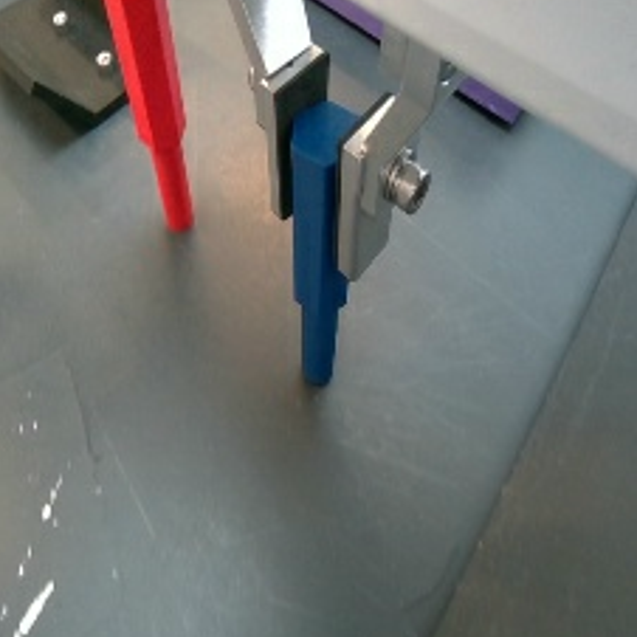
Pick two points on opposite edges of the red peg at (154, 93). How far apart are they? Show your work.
Actual size: about 2.2 cm
Edge pixels: (127, 98), (179, 89)
Size in the image = sqrt((179 - 127)^2 + (98 - 89)^2) = 53 px
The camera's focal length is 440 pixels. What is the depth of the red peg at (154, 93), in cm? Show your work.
Depth = focal length * actual size / size in the image = 440 * 2.2 / 53 = 18.3 cm
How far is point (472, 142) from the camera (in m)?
0.280
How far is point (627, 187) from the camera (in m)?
0.269
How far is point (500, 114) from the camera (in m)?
0.281
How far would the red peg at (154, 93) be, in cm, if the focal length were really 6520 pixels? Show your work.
Depth = focal length * actual size / size in the image = 6520 * 2.2 / 53 = 270.6 cm
